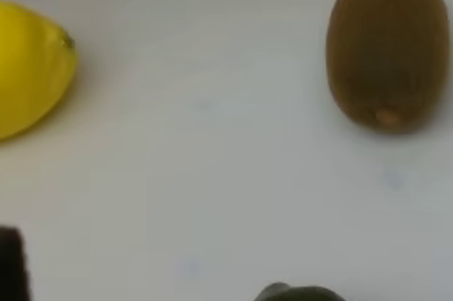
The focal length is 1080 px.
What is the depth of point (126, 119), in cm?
49.0
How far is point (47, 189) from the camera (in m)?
0.471
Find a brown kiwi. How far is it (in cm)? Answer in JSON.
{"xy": [385, 47], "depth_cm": 44.4}
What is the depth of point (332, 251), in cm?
42.7
